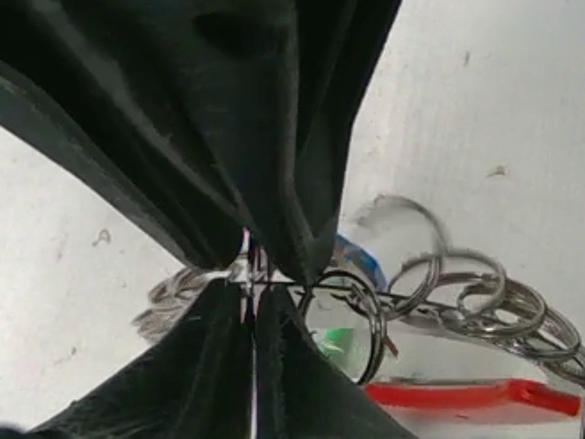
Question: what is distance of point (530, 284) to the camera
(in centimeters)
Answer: 25.4 centimeters.

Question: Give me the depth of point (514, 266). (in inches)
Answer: 10.2 inches.

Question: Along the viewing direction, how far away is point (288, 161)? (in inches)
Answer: 3.9 inches.

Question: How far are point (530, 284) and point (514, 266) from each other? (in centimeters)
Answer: 0.8 centimeters.

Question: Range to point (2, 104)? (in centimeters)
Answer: 9.8 centimeters.

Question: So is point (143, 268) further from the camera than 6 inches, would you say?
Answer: Yes.

